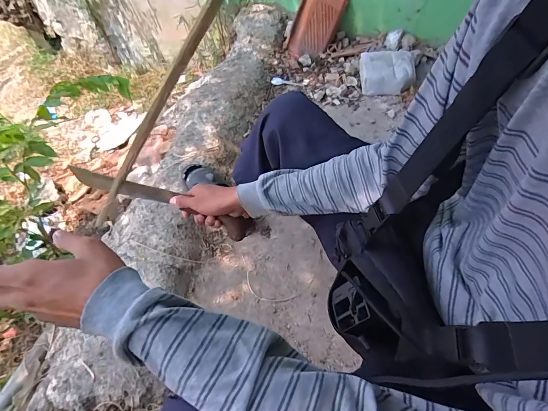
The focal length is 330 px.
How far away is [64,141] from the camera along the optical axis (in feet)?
7.063

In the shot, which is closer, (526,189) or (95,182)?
(526,189)

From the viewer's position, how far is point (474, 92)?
0.294 metres

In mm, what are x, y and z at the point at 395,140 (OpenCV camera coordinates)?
(159, -85, 429)

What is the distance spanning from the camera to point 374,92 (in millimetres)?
1474

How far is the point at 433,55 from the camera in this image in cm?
161.7

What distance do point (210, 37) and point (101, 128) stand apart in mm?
961

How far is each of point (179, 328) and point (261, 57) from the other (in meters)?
1.558

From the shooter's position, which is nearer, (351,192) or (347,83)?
(351,192)

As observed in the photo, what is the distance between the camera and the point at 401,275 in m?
0.420

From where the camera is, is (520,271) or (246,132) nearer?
(520,271)

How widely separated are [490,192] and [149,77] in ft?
8.114

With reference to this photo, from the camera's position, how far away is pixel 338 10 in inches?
63.86

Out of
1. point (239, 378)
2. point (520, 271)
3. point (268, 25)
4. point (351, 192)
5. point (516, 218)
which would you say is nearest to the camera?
point (239, 378)

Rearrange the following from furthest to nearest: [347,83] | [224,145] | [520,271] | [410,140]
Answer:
[347,83] > [224,145] > [410,140] > [520,271]

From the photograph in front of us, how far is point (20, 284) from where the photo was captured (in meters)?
0.291

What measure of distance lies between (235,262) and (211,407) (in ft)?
2.403

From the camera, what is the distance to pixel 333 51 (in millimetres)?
1674

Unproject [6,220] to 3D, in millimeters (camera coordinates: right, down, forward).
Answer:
(-916, 52, 1120)

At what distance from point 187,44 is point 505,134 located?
39.1 centimetres

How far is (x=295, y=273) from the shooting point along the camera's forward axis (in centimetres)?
97.8

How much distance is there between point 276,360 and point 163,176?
0.948 meters

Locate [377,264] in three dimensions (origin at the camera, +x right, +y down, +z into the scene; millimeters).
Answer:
(135, 77, 428)
